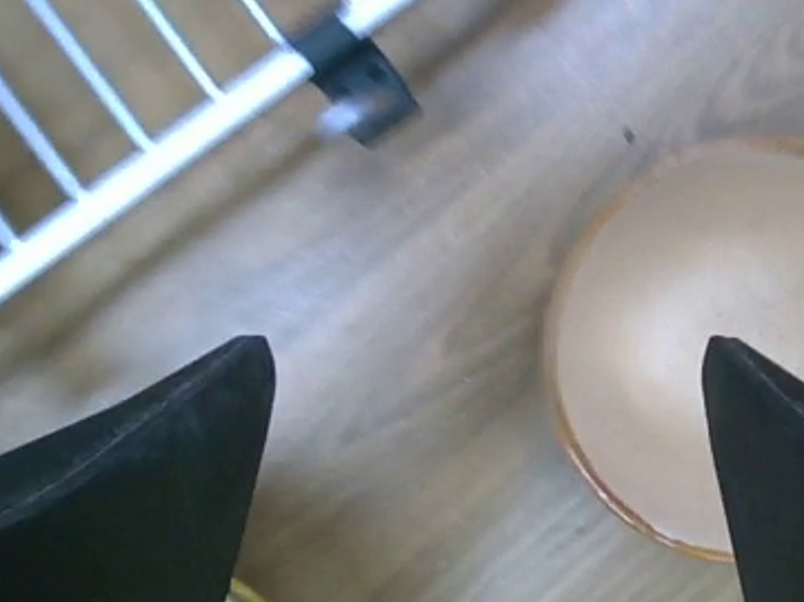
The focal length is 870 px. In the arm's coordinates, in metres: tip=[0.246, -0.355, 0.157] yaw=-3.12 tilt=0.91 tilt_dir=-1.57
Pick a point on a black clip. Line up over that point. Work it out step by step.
Black clip: at (367, 94)
Spot straight below the gripper: (491, 323)
Gap right in the picture ≈ -0.033 m
Gap up in the picture ≈ 0.064 m
Picture right, in the arm's axes = (cos(yaw), sin(yaw)) = (cos(-3.12), sin(-3.12)) = (-1.000, -0.022)
Picture up, in the arm's axes = (-sin(yaw), cos(yaw)) = (0.022, -1.000)
Move = gap right × picture right + gap up × picture up = -0.033 × (-1.000, -0.022) + 0.064 × (0.022, -1.000) = (0.034, -0.063) m
New position = tip + move = (0.246, -0.355) + (0.034, -0.063) = (0.280, -0.418) m
Length of the move = √(0.034² + (-0.063)²) = 0.072 m
Already lined up (within 0.02 m)? 0.072 ≥ 0.02, so no
